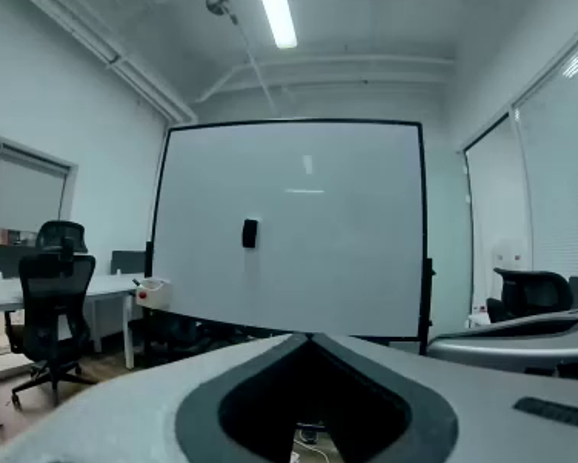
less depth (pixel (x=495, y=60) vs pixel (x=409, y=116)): pixel (x=495, y=60)
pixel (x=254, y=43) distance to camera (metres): 2.20
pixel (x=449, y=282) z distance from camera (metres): 2.28
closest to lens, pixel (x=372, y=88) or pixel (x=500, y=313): pixel (x=500, y=313)
